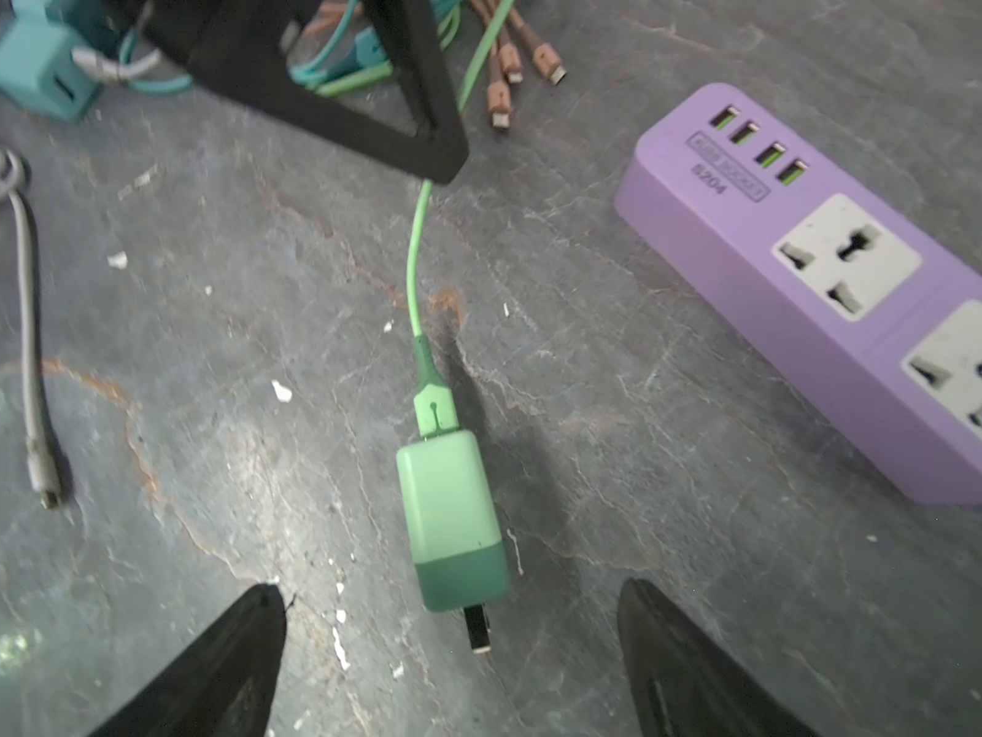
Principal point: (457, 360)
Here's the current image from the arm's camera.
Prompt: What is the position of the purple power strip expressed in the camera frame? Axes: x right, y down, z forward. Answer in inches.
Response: [4.0, -2.4, 5.9]

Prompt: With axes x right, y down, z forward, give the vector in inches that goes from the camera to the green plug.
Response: [0.1, 2.1, 4.6]

